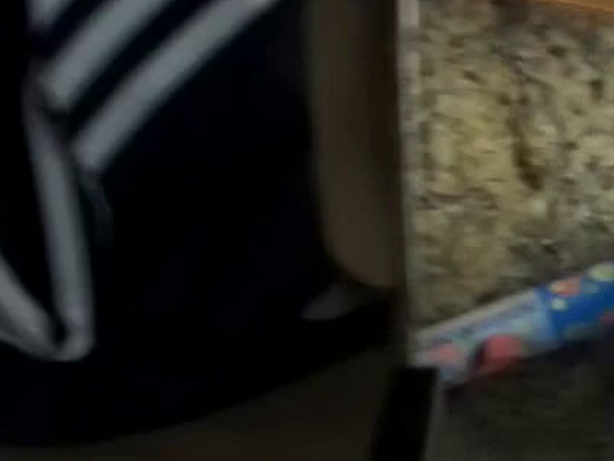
Give me the range from the camera to pixel (309, 45). [centimeters] Number only.
=> 33.6
I want to know how far pixel (455, 238) is from the camera. [centimeters] Number only.
=> 56.4
Please report the distance between the lens and pixel (350, 156). [centimeters] Number only.
=> 33.6
Determine whether pixel (546, 183) is located at a distance greater than 72 centimetres from the camera. Return a boolean.
=> False
Check whether the distance from the camera to pixel (169, 447) exceeds 70 centimetres. Return a boolean.
=> False
Relative to the camera, is pixel (480, 153) farther off than pixel (161, 436)? Return a boolean.
=> True
